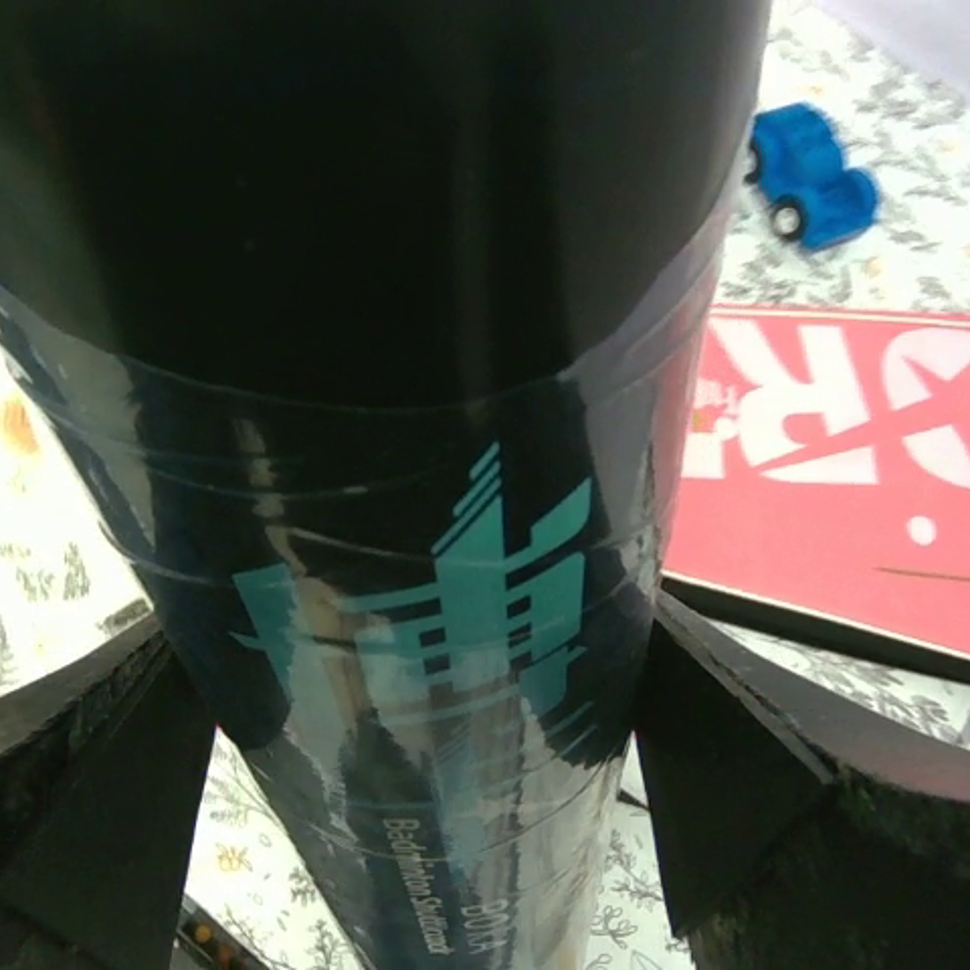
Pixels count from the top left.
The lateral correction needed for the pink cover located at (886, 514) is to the right.
